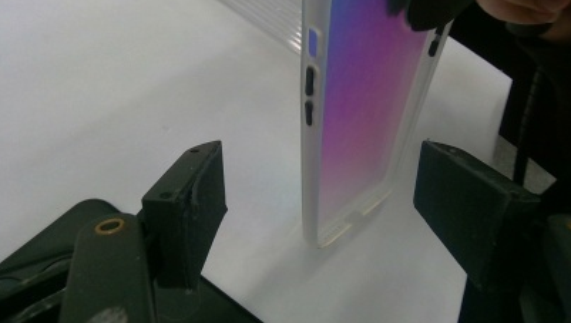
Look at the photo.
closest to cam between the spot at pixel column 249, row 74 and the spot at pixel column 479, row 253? the spot at pixel column 479, row 253
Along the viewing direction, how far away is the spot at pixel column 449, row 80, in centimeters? 37.9 centimeters
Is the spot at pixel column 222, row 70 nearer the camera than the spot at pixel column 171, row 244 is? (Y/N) N
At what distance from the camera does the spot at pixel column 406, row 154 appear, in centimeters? 28.7 centimeters
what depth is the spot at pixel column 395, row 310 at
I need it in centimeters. 20.5 centimeters
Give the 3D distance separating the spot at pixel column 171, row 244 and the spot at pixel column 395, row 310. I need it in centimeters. 18.5 centimeters
